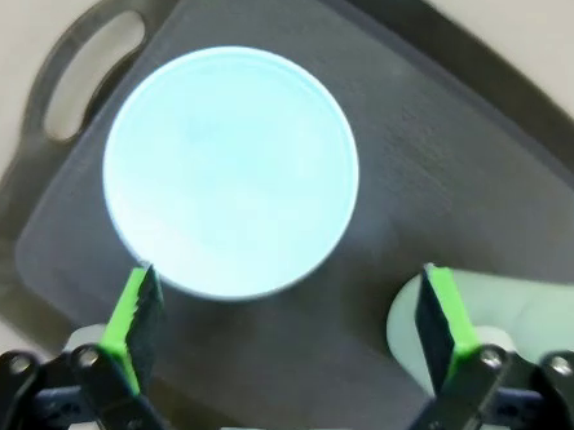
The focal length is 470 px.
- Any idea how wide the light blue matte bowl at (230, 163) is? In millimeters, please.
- ~113mm
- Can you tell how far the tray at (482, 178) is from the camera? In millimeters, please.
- ~275mm
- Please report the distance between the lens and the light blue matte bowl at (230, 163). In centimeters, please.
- ~20.8cm
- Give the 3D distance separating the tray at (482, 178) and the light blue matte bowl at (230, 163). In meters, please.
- ~0.163m
